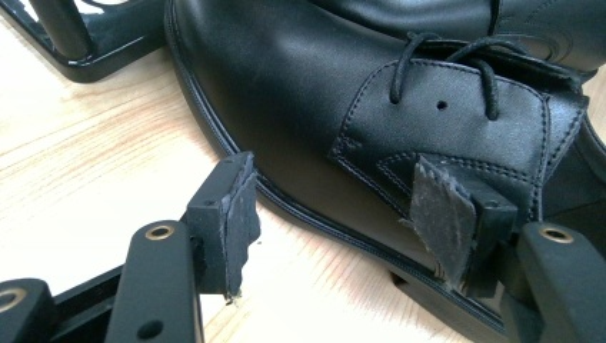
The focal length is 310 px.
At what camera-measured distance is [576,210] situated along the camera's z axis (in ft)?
0.512

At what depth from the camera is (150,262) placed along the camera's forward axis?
0.200ft

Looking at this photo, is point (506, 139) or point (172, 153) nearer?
point (506, 139)

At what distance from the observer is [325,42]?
0.139m

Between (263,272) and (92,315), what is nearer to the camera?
(92,315)

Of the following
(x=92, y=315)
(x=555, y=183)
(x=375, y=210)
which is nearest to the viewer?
(x=92, y=315)

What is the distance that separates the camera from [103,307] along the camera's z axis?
6.2 centimetres

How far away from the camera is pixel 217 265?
0.250ft

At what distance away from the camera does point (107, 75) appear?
174mm

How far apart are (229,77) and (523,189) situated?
0.434 ft

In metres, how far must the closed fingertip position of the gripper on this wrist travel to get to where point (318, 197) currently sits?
0.040

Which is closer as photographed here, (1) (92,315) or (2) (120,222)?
(1) (92,315)

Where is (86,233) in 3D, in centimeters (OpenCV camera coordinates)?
(-10.0, 2.9, 14.2)

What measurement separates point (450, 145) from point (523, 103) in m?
0.028

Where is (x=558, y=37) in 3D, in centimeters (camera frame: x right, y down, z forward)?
(20.6, -10.8, 24.9)

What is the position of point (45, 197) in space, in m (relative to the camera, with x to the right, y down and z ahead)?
(-0.120, 0.012, 0.143)

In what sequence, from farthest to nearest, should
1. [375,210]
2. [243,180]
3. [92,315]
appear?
[375,210] > [243,180] > [92,315]

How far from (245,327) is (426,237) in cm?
9.8

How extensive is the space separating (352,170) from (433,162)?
0.114ft

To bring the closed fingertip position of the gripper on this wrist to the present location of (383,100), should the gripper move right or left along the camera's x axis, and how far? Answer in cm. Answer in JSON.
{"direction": "right", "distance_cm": 2.2}

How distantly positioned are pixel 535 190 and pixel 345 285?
10.1 cm

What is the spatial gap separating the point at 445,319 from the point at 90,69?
23.2cm

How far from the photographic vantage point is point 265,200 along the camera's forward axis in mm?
166

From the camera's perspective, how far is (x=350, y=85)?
0.129 m

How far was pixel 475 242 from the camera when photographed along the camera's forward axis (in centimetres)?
7.2

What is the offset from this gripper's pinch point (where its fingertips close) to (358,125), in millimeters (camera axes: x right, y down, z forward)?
(12, -21, 15)

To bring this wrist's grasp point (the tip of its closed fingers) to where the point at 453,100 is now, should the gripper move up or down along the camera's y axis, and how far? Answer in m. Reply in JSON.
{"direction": "up", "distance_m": 0.028}
